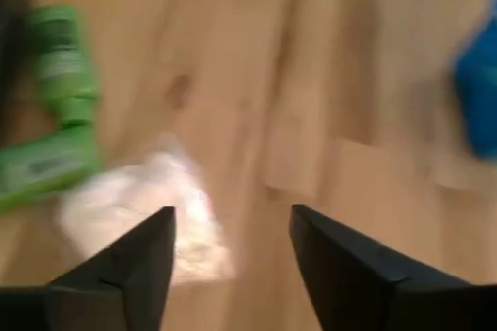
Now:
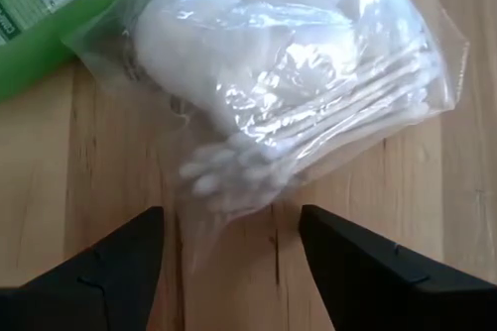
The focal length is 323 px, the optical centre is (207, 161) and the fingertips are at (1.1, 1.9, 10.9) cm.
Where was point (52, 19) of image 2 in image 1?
[25, 188]
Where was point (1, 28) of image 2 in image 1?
out of view
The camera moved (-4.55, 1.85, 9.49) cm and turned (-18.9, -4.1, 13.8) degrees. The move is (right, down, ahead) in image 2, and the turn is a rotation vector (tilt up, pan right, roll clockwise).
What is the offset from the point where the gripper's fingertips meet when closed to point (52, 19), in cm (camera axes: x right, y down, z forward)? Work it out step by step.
Match in image 1: (25, 188)
Lens distortion: small
With the camera's turn undone = (25, 188) rotated by (18.9, 4.1, -13.8) degrees = (52, 121)
Parallax in y = 121 - 19 = 102 px
Pixels from centre = 121 - 161 = -40 px
Depth = (focal length · move down - pixels from centre · move ahead) / parallax = (323 · 1.85 - (-40) · 9.49) / 102 = (597.55 - (-379.6)) / 102 = 977.15 / 102 = 9.6 cm
Right of the camera = (x - centre x) · depth / focal length = (52 - 207) · 9.6 / 323 = -4.6 cm
Down from the camera = (y - centre y) · depth / focal length = (19 - 161) · 9.6 / 323 = -4.2 cm
From the fingertips = (right, down, depth) - fingertips = (-4.6, -4.2, 9.6) - (1.1, 1.9, 10.9) = (-5.7, -6.1, -1.3) cm
Between the fingers? no
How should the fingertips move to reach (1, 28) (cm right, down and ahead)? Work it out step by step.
Match in image 1: out of view, so can't triangulate
Depth by eye ≈ 9.2 cm
Right of the camera = (x - centre x) · depth / focal length = (1 - 207) · 9.2 / 323 = -5.9 cm
Down from the camera = (y - centre y) · depth / focal length = (28 - 161) · 9.2 / 323 = -3.8 cm
From the fingertips = (right, down, depth) - fingertips = (-5.9, -3.8, 9.2) - (1.1, 1.9, 10.9) = (-7.0, -5.7, -1.7) cm
Between the fingers? no
